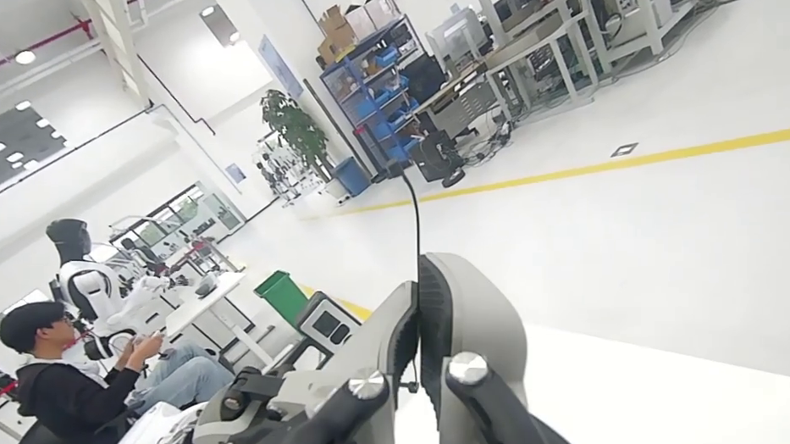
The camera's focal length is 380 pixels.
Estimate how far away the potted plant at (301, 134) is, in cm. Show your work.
Actual size ≈ 115.2 cm
Edge pixels: (264, 97), (326, 159)
Size in the image = √((326 - 264)² + (159 - 97)²) = 88 px
Depth = focal length · actual size / size in the image = 380 · 115.2 / 88 = 497.5 cm
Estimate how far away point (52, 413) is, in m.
1.613
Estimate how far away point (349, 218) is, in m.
4.615
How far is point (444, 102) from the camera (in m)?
3.953
